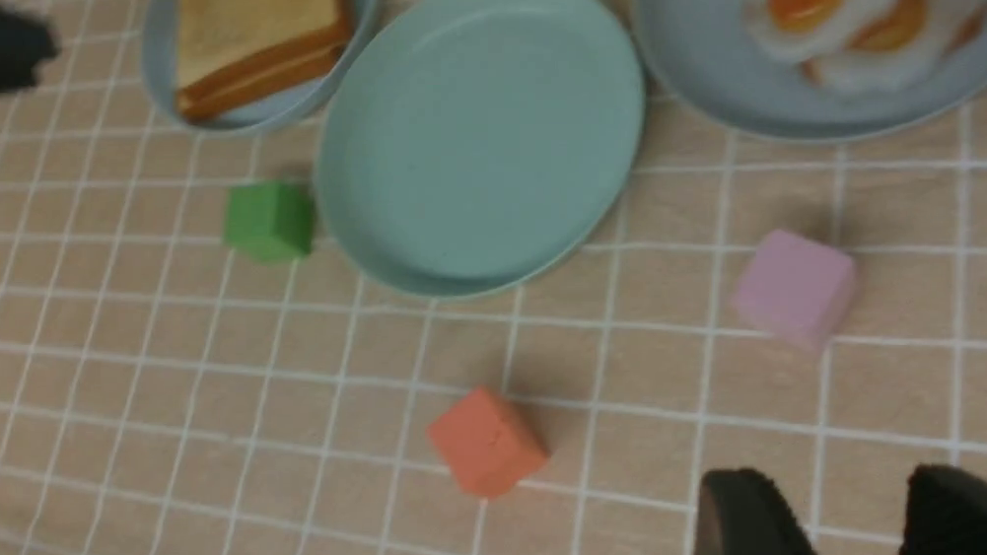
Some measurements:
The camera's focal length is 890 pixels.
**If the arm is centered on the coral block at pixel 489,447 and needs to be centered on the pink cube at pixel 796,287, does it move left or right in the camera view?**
right

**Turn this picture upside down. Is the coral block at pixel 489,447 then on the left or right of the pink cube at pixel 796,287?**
right

